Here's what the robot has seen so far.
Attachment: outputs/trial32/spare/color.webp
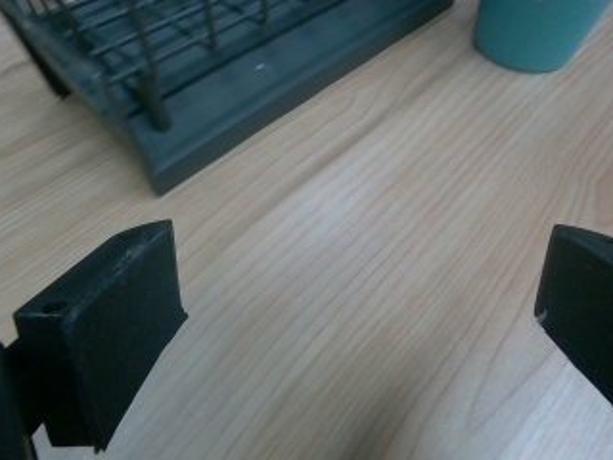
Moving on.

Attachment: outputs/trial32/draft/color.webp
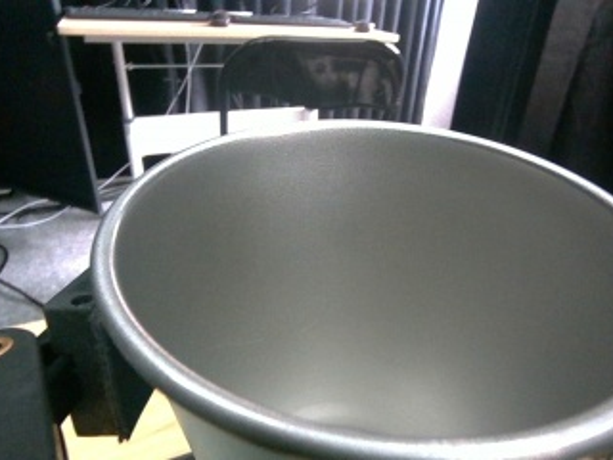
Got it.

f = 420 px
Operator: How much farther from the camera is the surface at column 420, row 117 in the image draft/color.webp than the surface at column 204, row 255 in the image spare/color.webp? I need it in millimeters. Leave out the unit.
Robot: 2178
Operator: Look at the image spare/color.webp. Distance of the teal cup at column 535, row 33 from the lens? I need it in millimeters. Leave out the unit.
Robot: 211
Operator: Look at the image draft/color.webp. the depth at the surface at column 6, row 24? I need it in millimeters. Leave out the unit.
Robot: 1281
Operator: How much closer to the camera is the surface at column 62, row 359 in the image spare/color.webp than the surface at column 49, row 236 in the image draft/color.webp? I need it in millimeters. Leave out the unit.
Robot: 1521
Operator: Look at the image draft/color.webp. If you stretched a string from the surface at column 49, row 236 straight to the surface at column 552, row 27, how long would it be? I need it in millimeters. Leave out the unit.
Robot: 1839
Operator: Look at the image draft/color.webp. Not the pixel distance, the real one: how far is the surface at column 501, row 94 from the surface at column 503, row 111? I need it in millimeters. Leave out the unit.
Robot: 55
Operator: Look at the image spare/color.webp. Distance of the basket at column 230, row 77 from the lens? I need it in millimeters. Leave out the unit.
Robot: 197
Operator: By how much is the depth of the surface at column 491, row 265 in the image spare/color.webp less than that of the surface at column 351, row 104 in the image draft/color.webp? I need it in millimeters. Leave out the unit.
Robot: 815
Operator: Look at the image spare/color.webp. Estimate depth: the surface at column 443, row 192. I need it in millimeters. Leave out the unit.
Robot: 184
